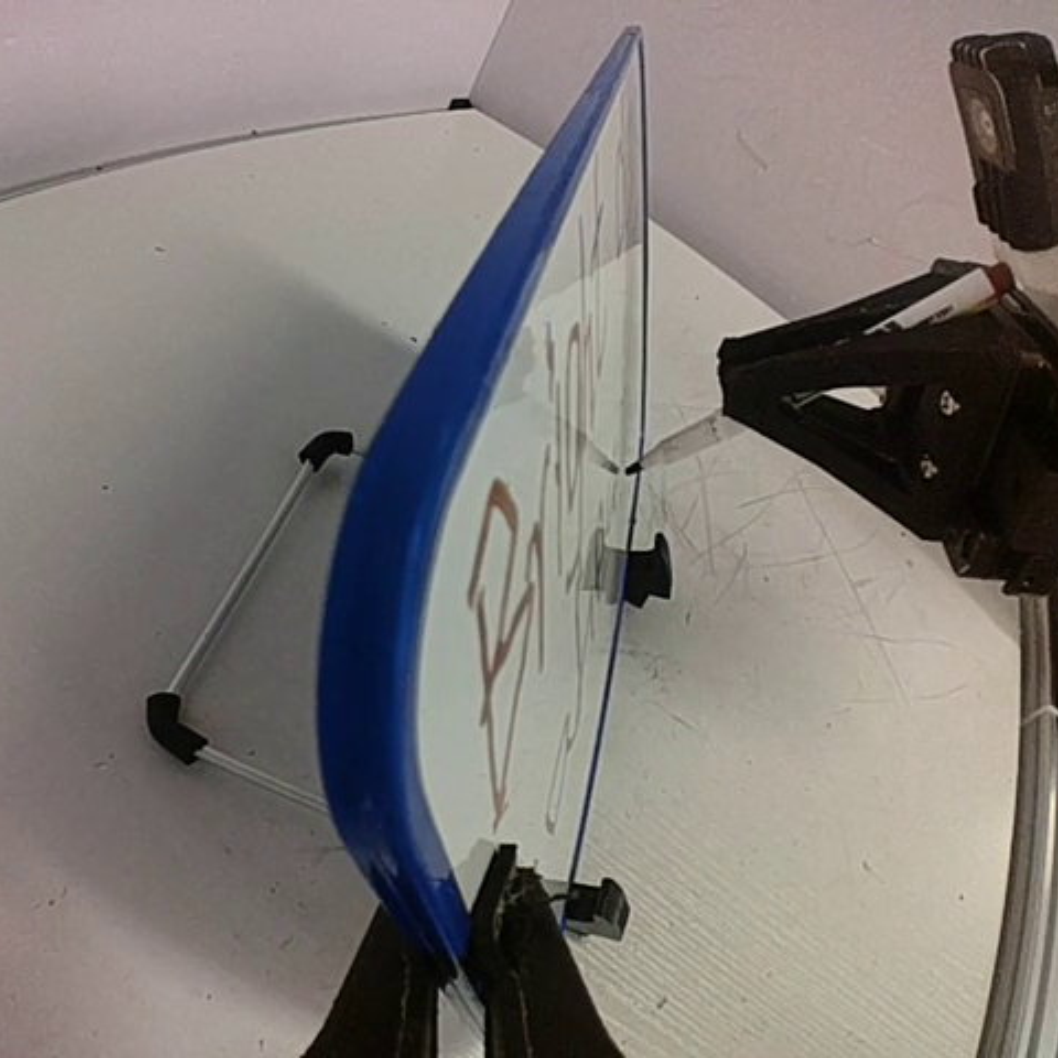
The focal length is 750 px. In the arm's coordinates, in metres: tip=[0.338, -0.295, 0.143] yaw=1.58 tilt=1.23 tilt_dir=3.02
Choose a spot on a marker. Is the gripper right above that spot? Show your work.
Marker: pixel (975, 287)
Where the gripper would land: (305, 995)
Offset right in the picture: about 0.119 m
Offset up in the picture: about 0.134 m
Picture right, in the arm's axes = (cos(yaw), sin(yaw)) = (cos(1.58), sin(1.58)) = (-0.009, 1.000)
Picture up, in the arm's axes = (-sin(yaw), cos(yaw)) = (-1.000, -0.009)
Move = offset right * picture right + offset up * picture up = 0.119 * (-0.009, 1.000) + 0.134 * (-1.000, -0.009) = (-0.135, 0.118) m
Goal = tip + move = (0.338, -0.295) + (-0.135, 0.118) = (0.203, -0.177) m
Distance to move = sqrt((-0.135)^2 + 0.118^2) = 0.179 m
Lined up (within 0.02 m)? 0.179 >= 0.02, so no
